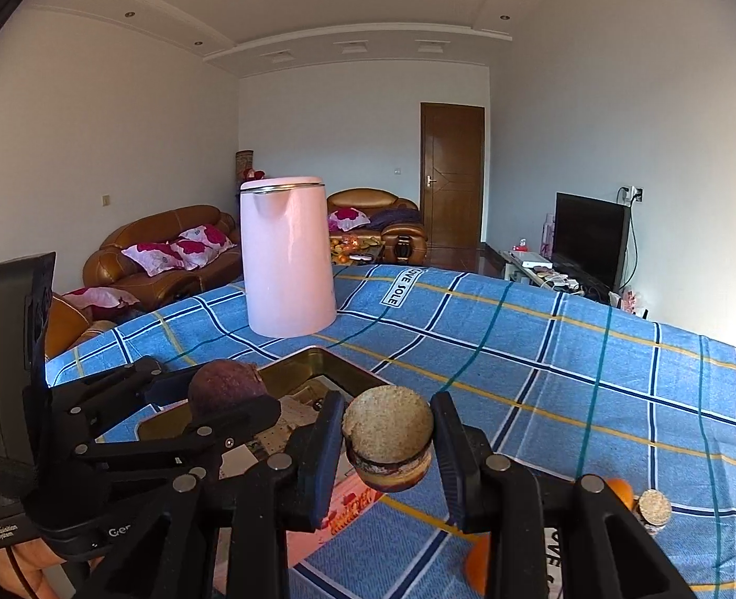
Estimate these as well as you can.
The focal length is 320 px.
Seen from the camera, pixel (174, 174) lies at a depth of 286.1 centimeters.
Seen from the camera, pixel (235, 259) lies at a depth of 256.7 centimeters.
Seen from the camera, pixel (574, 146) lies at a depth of 176.3 centimeters.
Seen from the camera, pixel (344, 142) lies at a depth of 399.6 centimeters.
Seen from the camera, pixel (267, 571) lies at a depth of 3.9 centimeters.
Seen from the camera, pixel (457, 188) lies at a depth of 416.5 centimeters.
